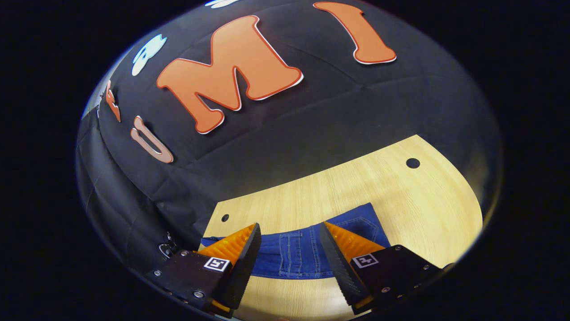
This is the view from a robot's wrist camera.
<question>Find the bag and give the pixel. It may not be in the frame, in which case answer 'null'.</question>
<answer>null</answer>
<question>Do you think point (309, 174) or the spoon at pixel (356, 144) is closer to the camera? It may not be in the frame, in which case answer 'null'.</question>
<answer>null</answer>
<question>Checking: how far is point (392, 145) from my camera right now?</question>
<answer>approx. 428 mm</answer>
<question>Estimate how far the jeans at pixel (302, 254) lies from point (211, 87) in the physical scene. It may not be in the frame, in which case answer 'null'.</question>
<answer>approx. 497 mm</answer>
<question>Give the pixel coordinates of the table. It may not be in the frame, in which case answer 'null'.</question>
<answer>(400, 201)</answer>
